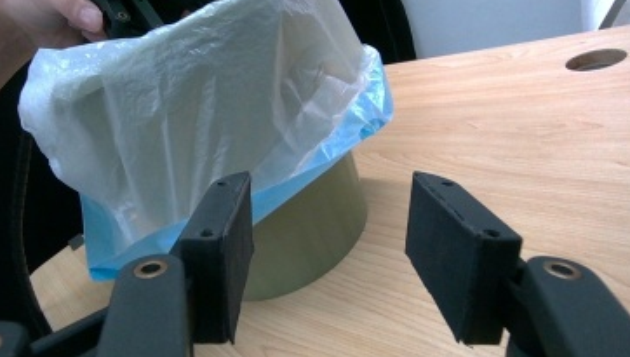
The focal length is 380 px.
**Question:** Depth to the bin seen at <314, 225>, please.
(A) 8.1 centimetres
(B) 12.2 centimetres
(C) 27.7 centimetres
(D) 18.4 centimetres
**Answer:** C

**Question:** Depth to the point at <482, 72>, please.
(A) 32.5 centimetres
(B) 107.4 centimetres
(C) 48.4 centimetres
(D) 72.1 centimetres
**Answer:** C

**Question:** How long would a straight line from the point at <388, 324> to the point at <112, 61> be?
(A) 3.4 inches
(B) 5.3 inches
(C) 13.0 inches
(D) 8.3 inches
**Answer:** D

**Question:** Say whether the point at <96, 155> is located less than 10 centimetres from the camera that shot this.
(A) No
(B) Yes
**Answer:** A

